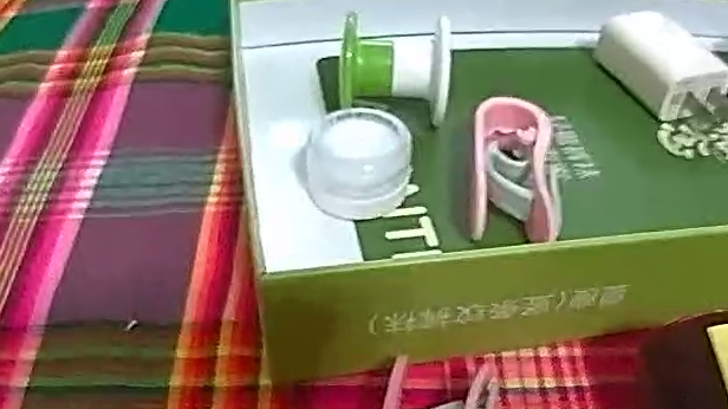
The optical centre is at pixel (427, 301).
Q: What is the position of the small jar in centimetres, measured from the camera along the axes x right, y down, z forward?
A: (-1.8, -3.8, 18.0)
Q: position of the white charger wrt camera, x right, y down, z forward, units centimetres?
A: (7.8, -8.2, 22.4)
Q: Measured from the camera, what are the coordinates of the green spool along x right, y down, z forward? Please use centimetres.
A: (-1.5, -7.2, 20.0)
